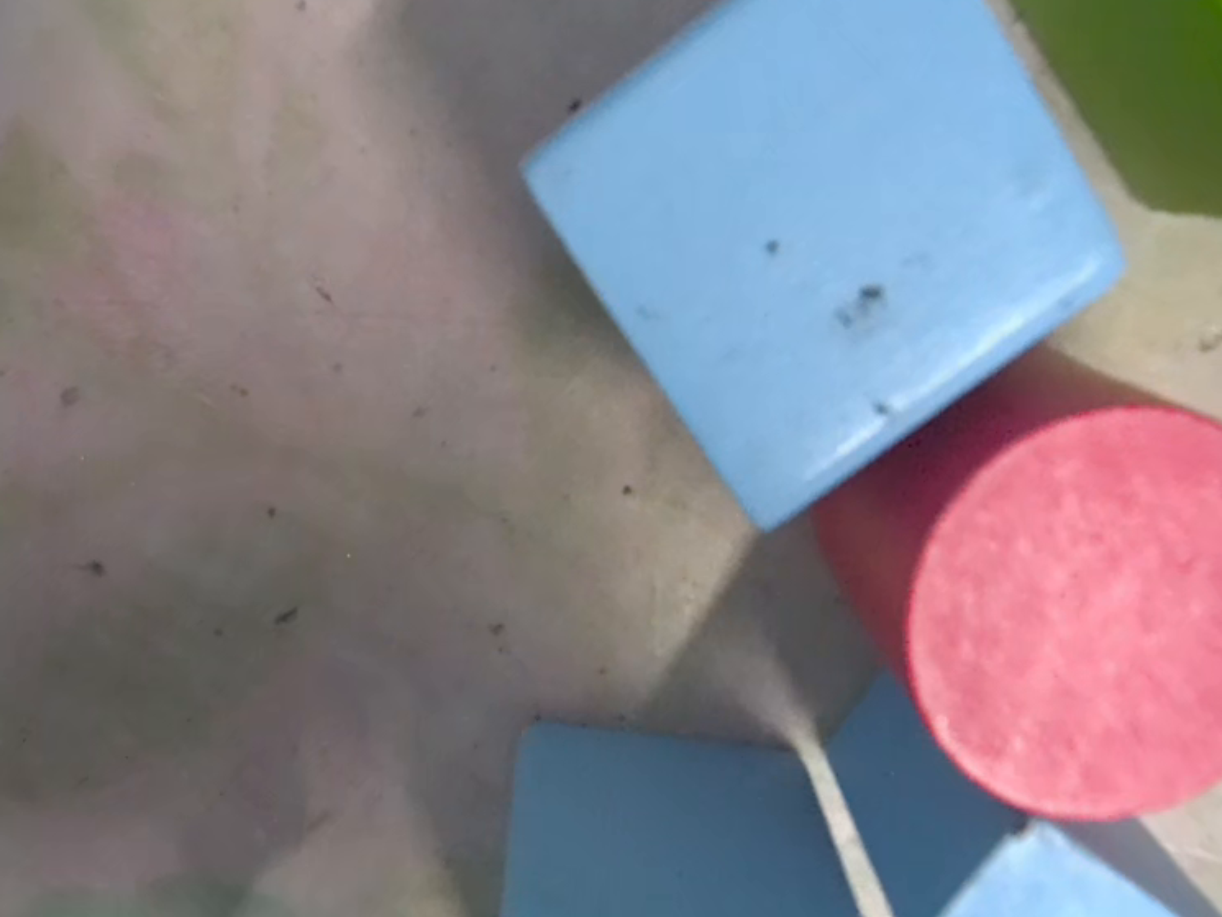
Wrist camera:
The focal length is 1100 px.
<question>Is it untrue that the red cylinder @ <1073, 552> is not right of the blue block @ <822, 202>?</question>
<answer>yes</answer>
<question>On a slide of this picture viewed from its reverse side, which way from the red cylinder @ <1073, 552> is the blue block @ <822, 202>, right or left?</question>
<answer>right</answer>
